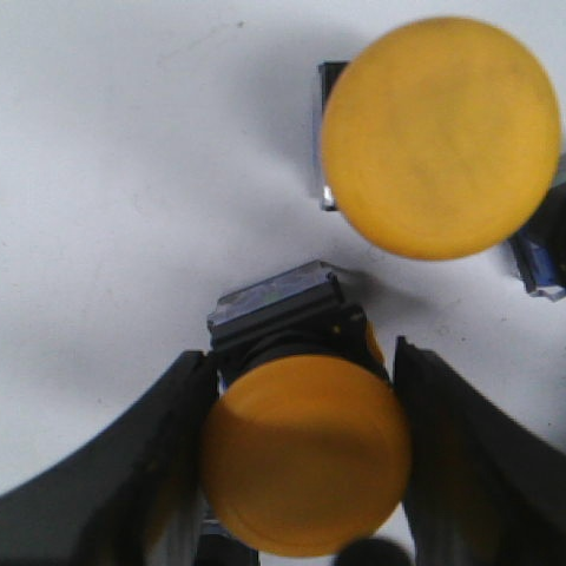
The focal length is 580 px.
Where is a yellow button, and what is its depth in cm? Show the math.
Pixel: (440, 126)
Opposite edges: (322, 138), (559, 138)
Apparent span = 559 - 322 = 237 px
Real span ≈ 3.8 cm
Distance = focal length × real span / apparent span = 580 × 3.8 / 237 = 9.3 cm
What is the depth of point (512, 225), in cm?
9.6
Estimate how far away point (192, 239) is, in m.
0.169
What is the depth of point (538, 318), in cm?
18.2
